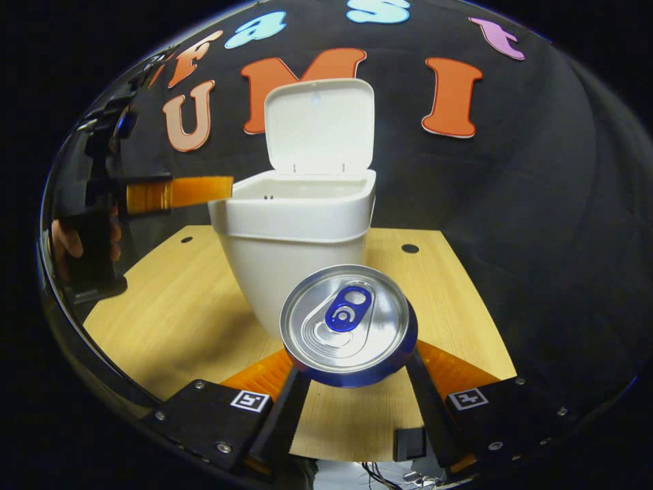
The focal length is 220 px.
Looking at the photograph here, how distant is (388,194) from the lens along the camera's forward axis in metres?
0.626

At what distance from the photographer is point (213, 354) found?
31.5cm

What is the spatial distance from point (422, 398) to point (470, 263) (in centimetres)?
75.9

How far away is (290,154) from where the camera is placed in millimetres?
347

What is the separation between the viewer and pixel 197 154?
0.612m

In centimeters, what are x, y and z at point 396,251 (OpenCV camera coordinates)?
(19.8, 2.1, 59.8)

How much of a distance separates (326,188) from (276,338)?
310 mm

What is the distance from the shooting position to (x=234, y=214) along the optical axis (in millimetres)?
212

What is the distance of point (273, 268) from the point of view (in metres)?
0.244

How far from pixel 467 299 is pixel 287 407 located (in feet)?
1.543

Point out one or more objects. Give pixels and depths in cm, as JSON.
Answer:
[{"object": "bin", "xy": [296, 224], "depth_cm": 20.1}, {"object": "light wooden desktop", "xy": [191, 306], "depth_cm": 43.8}, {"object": "blue pop can", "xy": [347, 323], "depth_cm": 9.6}]

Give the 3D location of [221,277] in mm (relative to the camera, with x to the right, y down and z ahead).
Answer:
(-288, 95, 536)

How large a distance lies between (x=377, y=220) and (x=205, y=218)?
72.5 cm

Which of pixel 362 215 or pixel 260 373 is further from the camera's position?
pixel 362 215

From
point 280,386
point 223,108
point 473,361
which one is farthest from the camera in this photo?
point 223,108

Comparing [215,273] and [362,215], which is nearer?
[362,215]

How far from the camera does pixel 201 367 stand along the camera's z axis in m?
0.284

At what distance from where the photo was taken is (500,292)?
0.537m
